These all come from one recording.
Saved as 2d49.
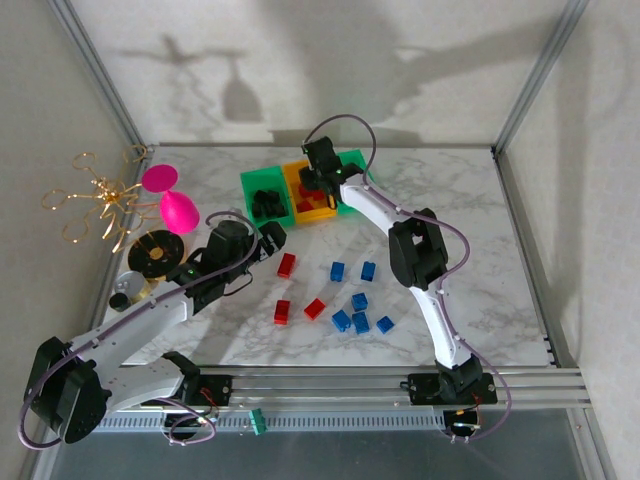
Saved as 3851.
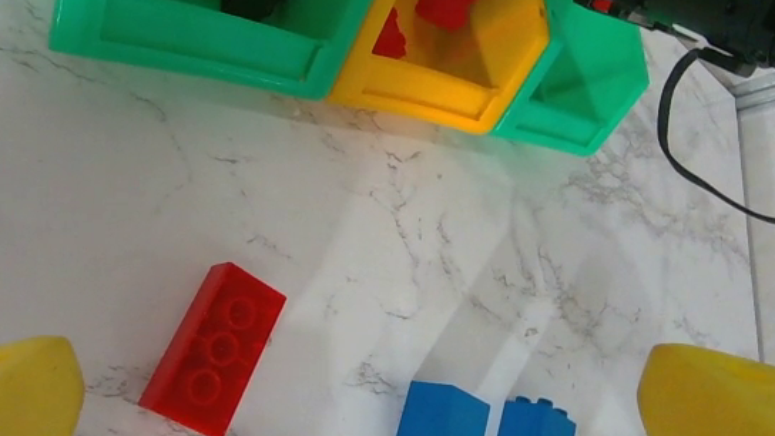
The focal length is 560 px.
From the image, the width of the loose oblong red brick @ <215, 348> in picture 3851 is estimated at 3.6 centimeters.
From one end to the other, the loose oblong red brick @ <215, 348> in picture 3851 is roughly 6.3 centimeters.
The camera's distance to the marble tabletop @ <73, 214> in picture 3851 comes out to 22.0 centimeters.
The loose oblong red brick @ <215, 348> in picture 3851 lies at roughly 22.5 centimeters from the camera.
